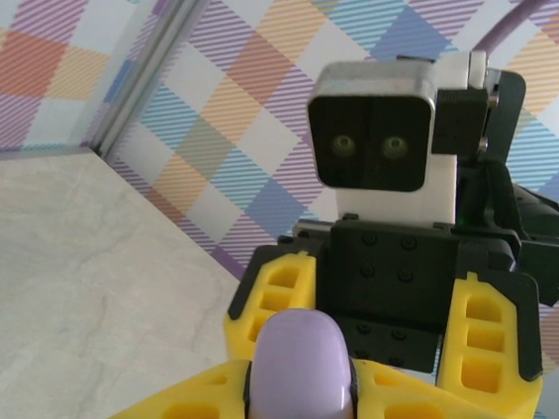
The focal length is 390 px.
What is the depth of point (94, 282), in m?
0.477
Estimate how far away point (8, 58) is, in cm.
47.8
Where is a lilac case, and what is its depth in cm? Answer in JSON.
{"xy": [297, 366], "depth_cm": 6.9}
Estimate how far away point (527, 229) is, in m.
0.225
